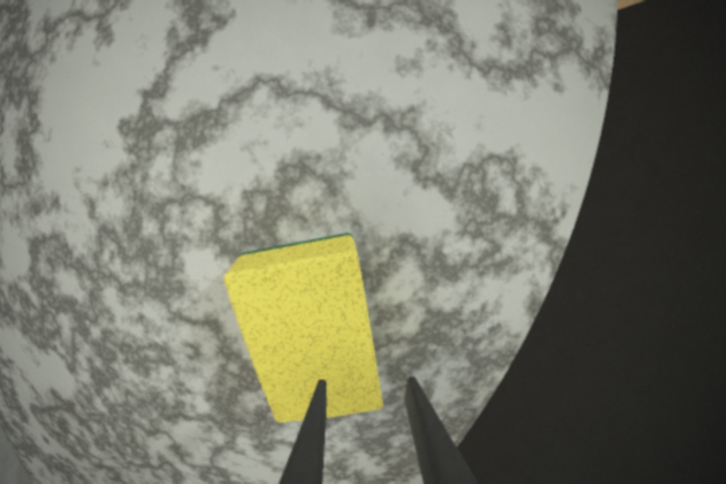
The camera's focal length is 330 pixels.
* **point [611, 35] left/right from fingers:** Right 7.9 inches.
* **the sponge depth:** 7.0 inches.
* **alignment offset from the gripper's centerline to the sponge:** Left 1.1 inches; up 0.1 inches.
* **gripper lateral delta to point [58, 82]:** Left 8.7 inches.
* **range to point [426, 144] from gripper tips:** 5.5 inches.
